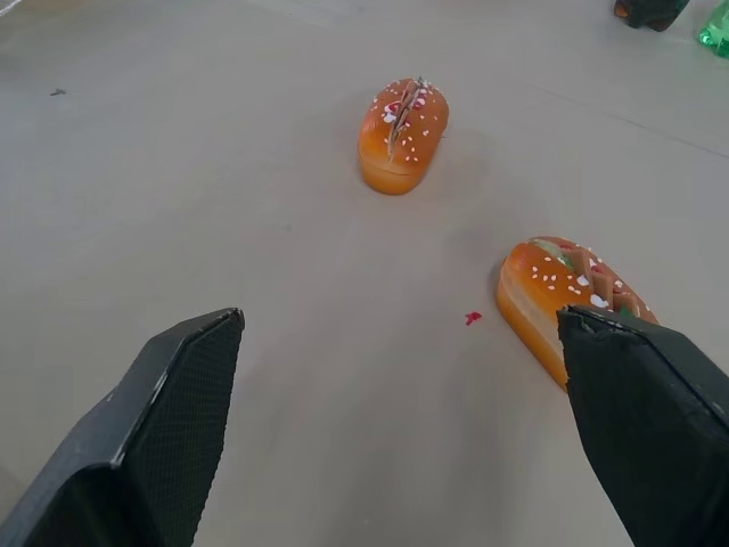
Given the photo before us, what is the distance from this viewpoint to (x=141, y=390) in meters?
0.065

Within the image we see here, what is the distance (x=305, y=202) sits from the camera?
0.241m

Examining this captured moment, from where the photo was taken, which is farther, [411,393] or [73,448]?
[411,393]

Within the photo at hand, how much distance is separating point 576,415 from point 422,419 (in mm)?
86

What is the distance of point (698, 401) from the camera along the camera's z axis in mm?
61

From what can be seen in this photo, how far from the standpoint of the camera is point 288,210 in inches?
9.31

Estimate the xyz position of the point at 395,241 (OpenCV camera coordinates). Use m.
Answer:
(0.020, -0.017, 0.231)

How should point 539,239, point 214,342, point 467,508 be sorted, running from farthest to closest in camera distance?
point 539,239
point 467,508
point 214,342

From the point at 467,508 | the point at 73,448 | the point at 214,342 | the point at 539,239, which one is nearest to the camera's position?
the point at 73,448

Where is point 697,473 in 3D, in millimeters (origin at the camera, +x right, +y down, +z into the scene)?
(46, 27, 59)

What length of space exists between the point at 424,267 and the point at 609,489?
0.151m

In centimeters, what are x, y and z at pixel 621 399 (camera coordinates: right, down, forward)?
(4.5, 2.1, 7.5)

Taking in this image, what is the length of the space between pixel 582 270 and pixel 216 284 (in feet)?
0.526

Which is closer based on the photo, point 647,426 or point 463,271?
point 647,426

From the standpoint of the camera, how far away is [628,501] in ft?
0.237

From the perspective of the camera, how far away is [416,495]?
0.492 ft

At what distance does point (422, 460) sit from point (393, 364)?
41 mm

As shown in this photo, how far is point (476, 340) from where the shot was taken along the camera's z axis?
0.654 feet

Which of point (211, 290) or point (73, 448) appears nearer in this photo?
point (73, 448)

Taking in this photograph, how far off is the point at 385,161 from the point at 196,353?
18.6 cm

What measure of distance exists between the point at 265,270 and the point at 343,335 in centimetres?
5.0

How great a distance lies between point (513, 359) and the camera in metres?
0.194

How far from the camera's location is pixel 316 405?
0.549 feet
